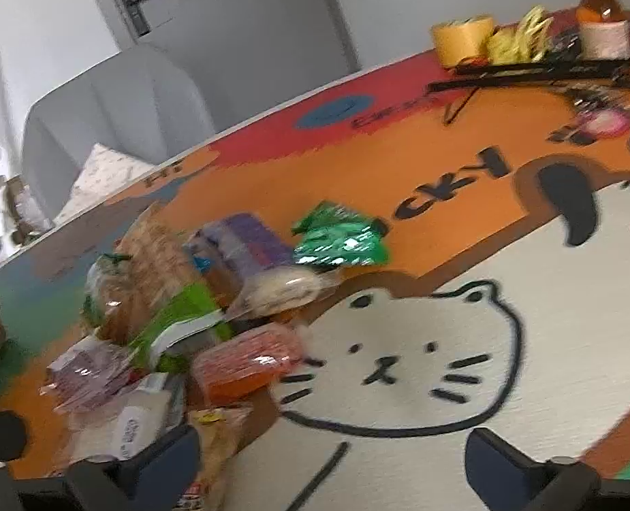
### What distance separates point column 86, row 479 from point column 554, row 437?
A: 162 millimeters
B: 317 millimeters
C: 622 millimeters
A

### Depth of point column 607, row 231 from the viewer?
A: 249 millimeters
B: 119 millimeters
A

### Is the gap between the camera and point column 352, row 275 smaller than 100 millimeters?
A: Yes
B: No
B

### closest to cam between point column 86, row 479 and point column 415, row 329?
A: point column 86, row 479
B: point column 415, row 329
A

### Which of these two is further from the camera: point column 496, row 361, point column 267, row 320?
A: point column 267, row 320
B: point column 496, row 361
A

